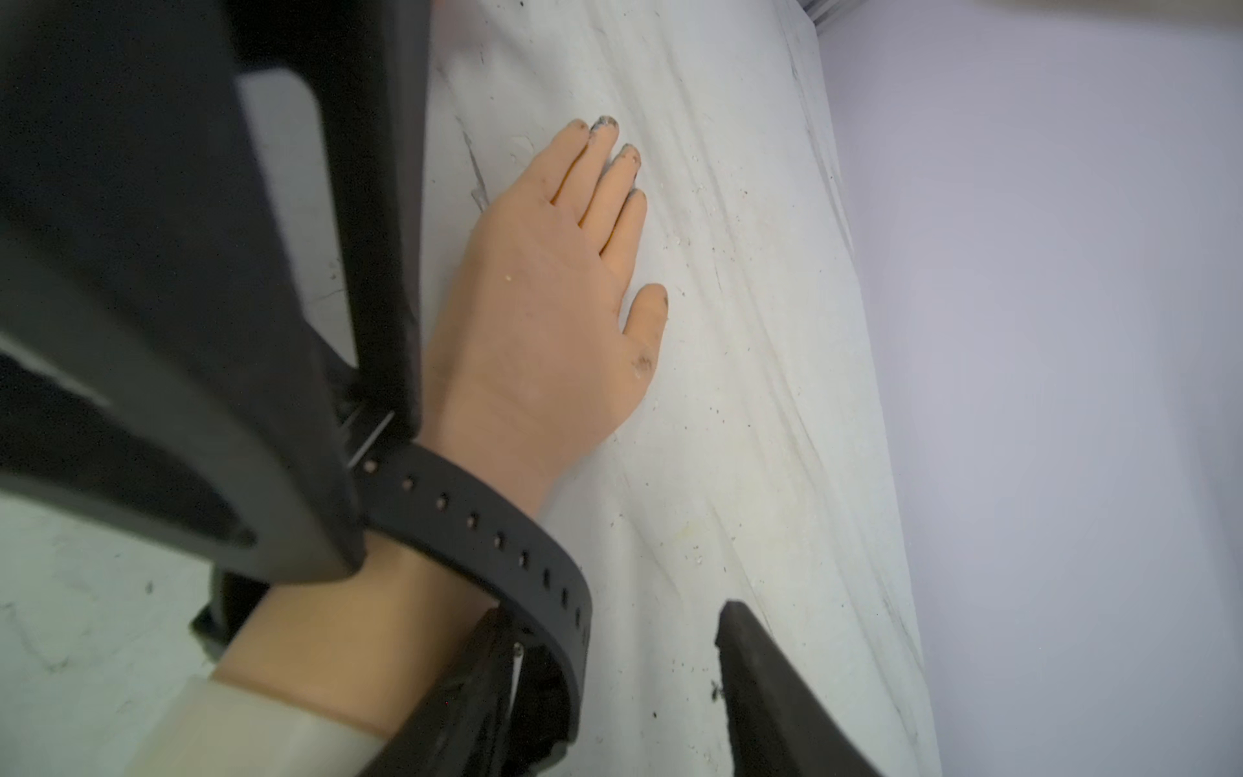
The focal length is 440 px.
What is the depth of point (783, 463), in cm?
30.5
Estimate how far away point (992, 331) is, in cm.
41.4
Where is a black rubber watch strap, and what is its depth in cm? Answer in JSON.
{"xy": [425, 500], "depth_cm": 7.6}
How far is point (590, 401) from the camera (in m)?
0.149
